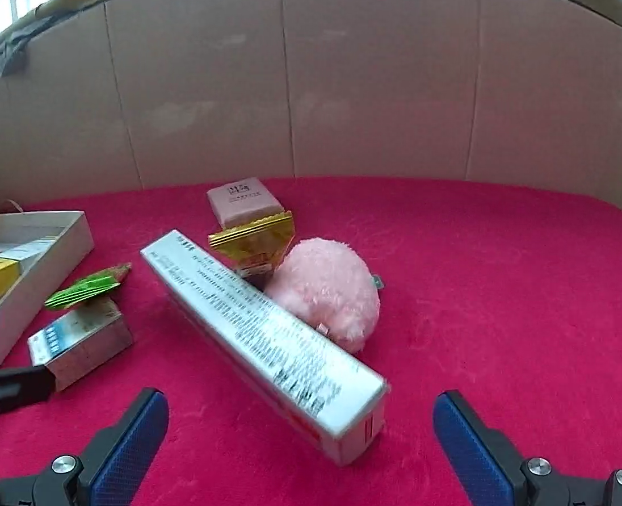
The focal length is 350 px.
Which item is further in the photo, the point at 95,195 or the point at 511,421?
the point at 95,195

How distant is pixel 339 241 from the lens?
27.3 cm

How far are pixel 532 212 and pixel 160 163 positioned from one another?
41.0 cm

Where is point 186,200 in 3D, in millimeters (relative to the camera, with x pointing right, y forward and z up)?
(-130, 354, 58)

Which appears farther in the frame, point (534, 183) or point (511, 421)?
point (534, 183)

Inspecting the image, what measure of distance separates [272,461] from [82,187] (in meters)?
0.434

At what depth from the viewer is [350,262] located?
0.613 ft

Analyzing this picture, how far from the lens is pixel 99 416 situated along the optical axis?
0.153 m

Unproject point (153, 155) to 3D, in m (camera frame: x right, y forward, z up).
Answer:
(-0.182, 0.372, 0.118)

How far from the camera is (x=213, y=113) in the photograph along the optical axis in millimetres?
342

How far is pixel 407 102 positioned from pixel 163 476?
361mm

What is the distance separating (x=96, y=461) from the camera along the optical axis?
6.2 centimetres

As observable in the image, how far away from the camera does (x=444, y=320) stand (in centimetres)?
20.1

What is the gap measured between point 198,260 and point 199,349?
52 millimetres

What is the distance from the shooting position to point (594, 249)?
0.831 ft

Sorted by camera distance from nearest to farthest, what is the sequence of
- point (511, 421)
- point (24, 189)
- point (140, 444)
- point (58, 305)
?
point (140, 444)
point (511, 421)
point (58, 305)
point (24, 189)

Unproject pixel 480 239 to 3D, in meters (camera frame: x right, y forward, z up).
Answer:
(0.141, 0.269, 0.014)

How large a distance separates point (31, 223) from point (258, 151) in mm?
268

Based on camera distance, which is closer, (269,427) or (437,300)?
(269,427)

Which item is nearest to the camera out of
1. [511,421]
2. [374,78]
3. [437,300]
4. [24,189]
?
[511,421]

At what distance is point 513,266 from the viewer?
24.0 centimetres

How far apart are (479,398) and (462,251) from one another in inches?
5.12

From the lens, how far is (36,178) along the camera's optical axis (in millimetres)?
389
